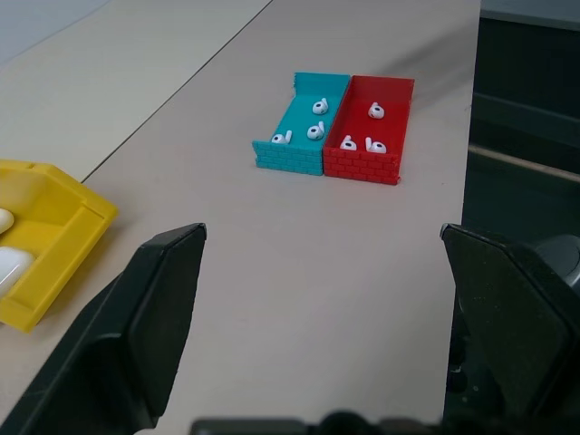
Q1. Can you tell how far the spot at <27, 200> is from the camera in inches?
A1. 12 inches

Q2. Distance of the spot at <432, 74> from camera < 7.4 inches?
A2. No

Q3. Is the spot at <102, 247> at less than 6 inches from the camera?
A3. No

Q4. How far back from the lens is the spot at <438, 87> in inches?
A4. 17 inches

